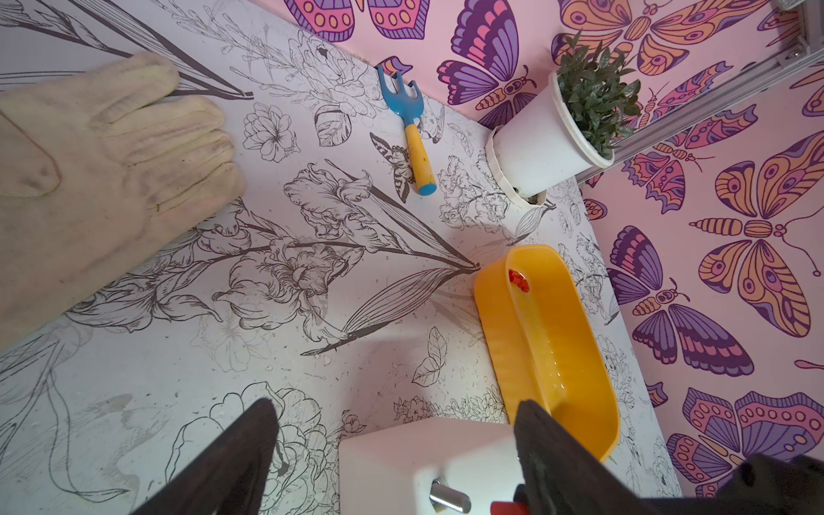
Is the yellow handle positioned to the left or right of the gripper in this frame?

Right.

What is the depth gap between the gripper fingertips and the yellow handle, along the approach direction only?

32.8 cm.

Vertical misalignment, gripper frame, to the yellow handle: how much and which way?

0.8 cm up.

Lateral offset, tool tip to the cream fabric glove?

20.1 cm left.

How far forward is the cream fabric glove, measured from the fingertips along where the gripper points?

14.8 cm.

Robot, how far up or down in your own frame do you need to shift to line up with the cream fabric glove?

4.4 cm up.

